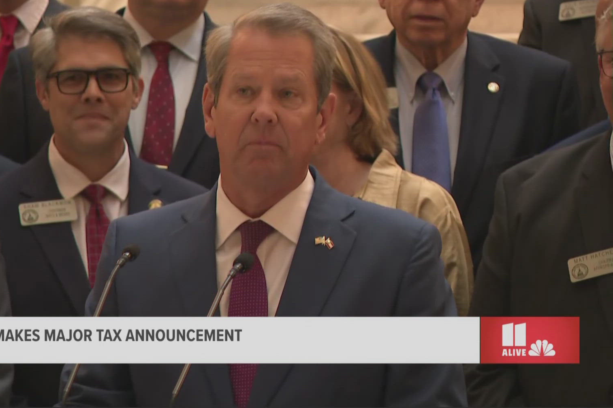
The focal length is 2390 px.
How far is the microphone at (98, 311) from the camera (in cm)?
487.9
